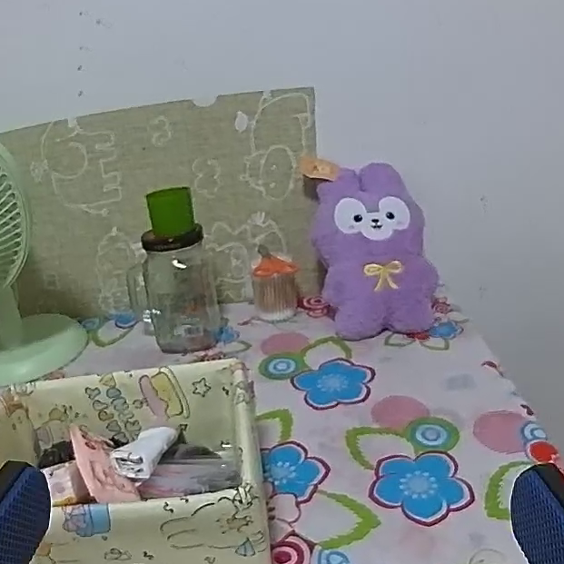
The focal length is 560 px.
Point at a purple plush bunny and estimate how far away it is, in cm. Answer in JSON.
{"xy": [366, 232], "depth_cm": 63.8}
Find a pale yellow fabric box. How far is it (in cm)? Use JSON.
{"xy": [204, 544], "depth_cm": 29.7}
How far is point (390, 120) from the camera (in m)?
0.691
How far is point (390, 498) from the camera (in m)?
0.399
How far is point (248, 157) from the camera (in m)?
0.708
